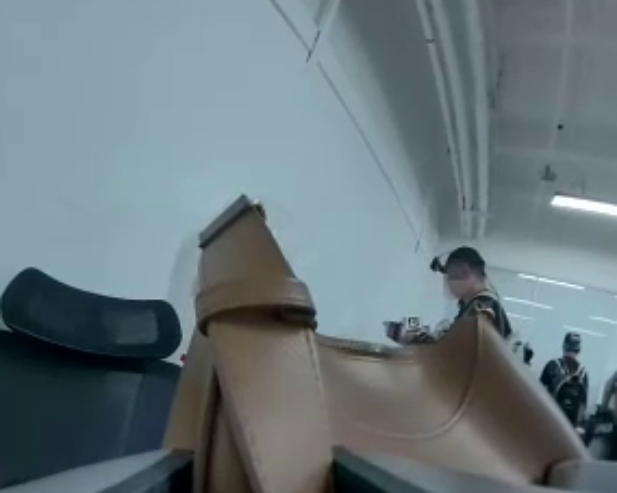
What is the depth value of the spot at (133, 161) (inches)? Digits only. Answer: 29.0
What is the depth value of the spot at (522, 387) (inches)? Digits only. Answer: 8.1
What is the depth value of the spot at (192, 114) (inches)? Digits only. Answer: 34.3
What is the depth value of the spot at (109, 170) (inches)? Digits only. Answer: 26.9
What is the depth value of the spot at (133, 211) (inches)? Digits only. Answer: 29.5
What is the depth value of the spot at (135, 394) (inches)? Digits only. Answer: 23.7
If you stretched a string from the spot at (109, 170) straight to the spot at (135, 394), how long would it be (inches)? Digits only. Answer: 20.7
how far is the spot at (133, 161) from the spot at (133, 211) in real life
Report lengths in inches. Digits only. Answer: 5.0
